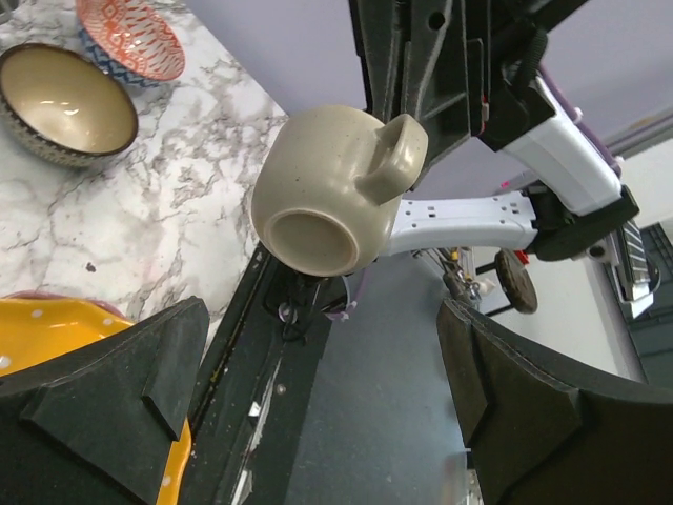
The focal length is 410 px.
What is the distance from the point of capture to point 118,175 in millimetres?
438

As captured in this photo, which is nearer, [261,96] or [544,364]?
[544,364]

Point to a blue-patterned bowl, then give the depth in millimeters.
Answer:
(131, 37), 497 millimeters

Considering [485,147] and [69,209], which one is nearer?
[69,209]

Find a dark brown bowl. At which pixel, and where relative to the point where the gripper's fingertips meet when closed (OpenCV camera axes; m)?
(65, 105), offset (-0.264, -0.169, 0.253)

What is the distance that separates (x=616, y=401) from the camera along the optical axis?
0.057 meters

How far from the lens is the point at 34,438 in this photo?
6.5 cm

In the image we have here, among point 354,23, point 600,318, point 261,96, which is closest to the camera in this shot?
point 354,23

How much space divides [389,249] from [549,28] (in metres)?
0.285

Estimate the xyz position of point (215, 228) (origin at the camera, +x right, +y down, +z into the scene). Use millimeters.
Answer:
(-155, -36, 511)

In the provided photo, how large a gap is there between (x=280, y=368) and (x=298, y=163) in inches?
15.36

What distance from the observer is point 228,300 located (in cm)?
48.6

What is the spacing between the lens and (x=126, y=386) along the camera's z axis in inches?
3.61

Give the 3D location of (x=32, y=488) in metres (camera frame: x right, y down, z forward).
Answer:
(-0.050, 0.038, 0.067)

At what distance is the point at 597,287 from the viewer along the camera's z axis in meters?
2.356

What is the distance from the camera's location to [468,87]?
0.223m

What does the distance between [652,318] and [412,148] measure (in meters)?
2.556

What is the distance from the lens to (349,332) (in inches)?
24.61

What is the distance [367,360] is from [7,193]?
483 millimetres
